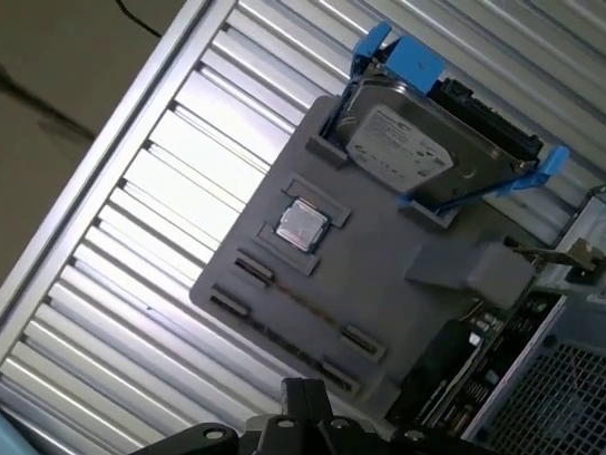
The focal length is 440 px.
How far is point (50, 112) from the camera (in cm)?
111.7
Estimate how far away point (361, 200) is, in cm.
36.6
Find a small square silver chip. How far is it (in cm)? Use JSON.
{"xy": [301, 228], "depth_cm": 35.7}
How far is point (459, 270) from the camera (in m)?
0.260
